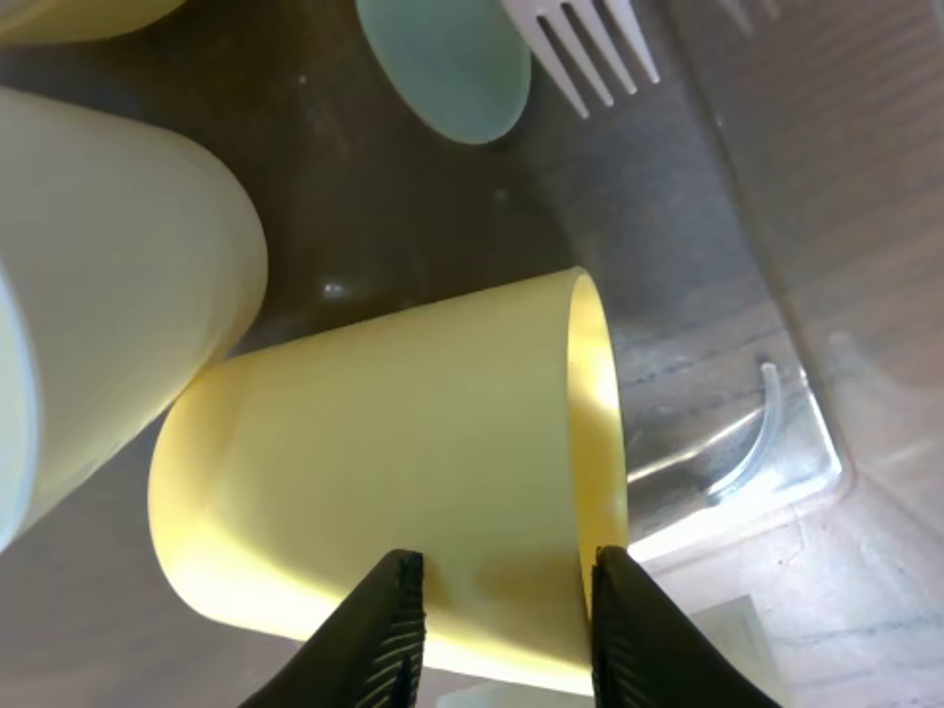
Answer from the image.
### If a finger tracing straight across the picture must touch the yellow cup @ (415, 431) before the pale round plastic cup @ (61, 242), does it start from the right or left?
right

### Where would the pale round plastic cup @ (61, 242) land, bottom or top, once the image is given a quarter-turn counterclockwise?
bottom

